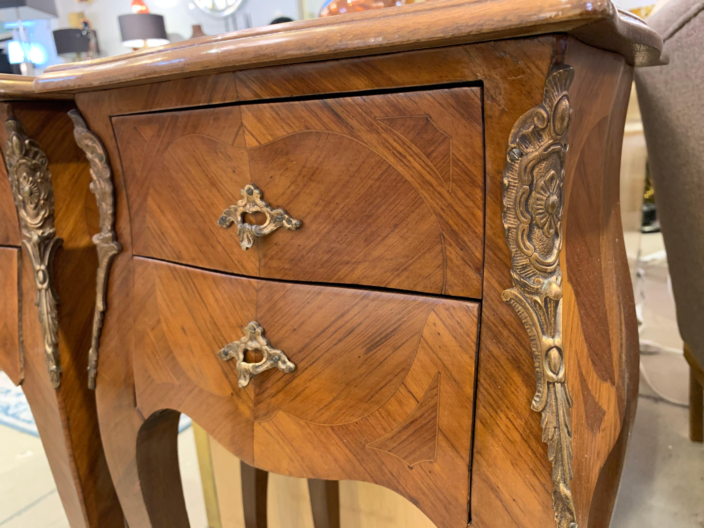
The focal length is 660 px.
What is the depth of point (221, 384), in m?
0.582
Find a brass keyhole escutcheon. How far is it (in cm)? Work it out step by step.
Pixel: (252, 208)
Edges: (222, 212), (300, 222)
Apparent size = √((300 - 222)² + (222 - 212)²) = 79 px
Actual size ≈ 6.2 cm
Depth = focal length × actual size / apparent size = 660 × 6.2 / 79 = 51.8 cm
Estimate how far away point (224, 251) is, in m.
0.562
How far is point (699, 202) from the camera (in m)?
0.786
